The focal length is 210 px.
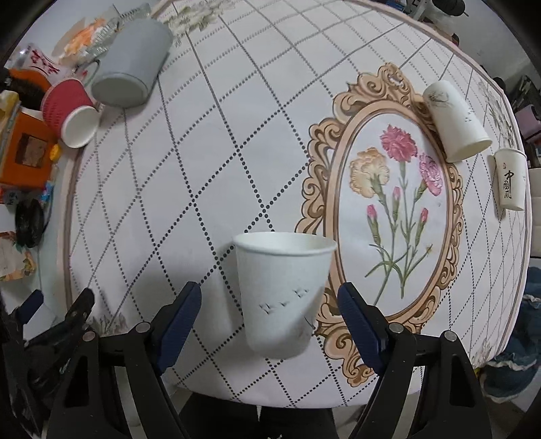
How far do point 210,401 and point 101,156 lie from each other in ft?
1.147

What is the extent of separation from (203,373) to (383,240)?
0.814ft

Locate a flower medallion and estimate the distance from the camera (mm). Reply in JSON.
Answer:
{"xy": [395, 202], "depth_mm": 186}

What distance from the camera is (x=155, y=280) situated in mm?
192

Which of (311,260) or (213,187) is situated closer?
(311,260)

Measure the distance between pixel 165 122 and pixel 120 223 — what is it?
0.127 meters

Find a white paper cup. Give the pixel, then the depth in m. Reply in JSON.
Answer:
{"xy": [282, 293], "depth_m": 0.116}

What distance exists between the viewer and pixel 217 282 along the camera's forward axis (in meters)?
0.190

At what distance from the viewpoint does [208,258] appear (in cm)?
19.0

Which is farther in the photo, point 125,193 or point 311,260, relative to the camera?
point 125,193

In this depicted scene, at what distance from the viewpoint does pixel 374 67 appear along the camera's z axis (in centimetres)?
18.5

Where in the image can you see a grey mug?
(132, 62)

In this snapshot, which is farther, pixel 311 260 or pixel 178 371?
pixel 178 371

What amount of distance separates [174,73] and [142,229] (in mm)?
204

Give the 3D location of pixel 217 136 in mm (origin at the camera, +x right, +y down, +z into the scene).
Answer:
(-52, -93, 191)

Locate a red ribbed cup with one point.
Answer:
[69,112]

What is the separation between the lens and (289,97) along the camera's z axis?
0.189 m

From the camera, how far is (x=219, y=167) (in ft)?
0.625

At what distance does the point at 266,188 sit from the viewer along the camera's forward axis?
0.189 metres

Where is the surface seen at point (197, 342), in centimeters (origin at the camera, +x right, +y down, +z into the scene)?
(-7.8, 12.3, 19.1)

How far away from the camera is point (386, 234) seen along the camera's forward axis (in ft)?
0.611
